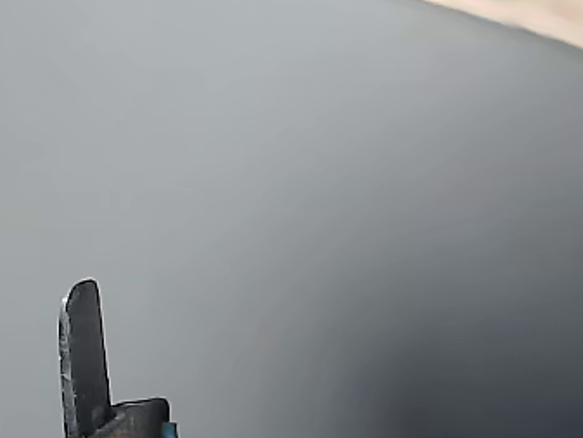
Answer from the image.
**Question:** Estimate depth: the spot at 282,141.
**Answer:** around 175 mm

**Question:** Is the spot at 89,158 nearer than 330 mm to the camera or not?
**Answer:** yes

**Question:** Depth reading at the spot at 454,255?
**Answer:** around 176 mm

